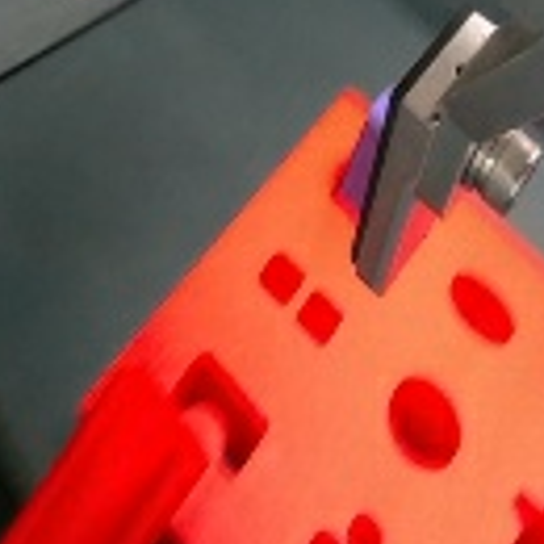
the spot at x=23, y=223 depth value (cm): 37.4
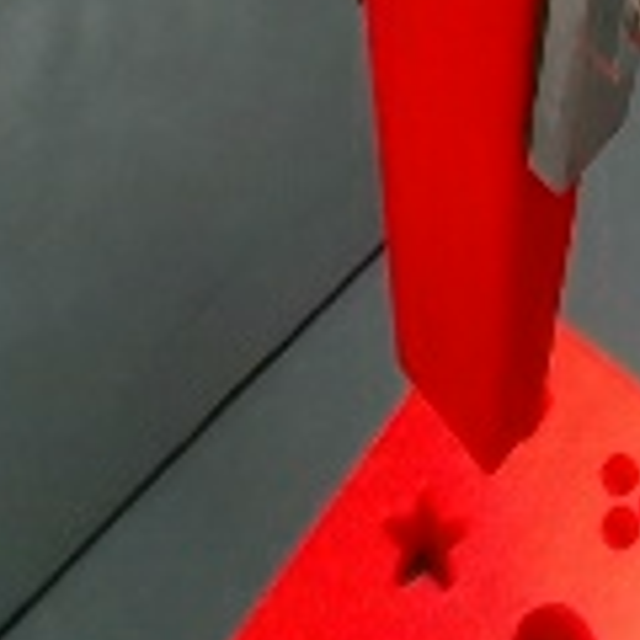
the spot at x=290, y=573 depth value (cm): 37.2
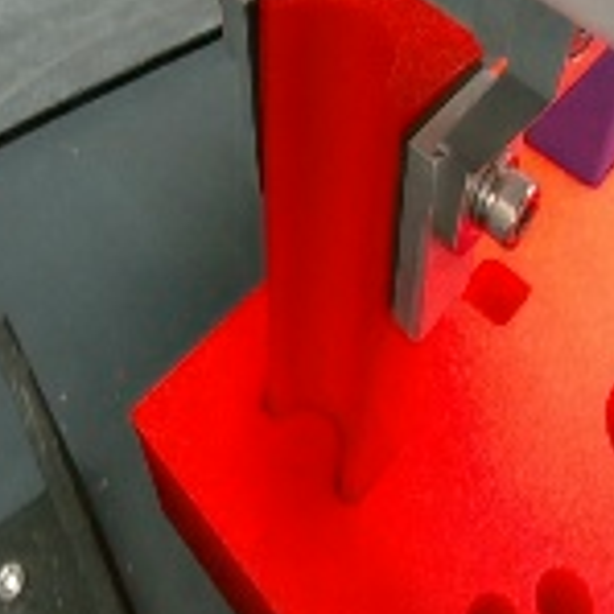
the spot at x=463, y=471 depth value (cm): 18.8
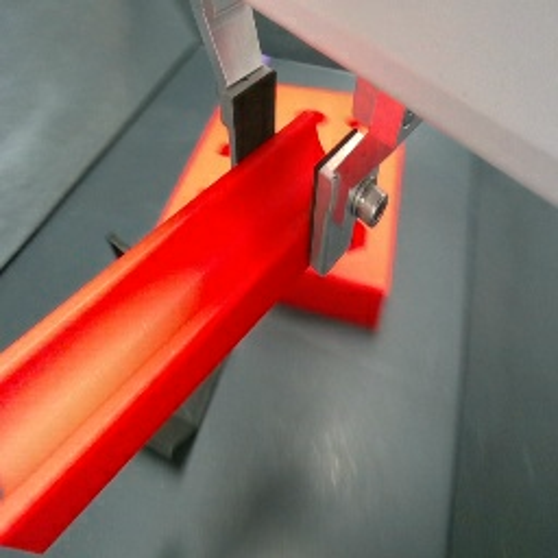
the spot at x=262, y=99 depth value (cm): 14.8
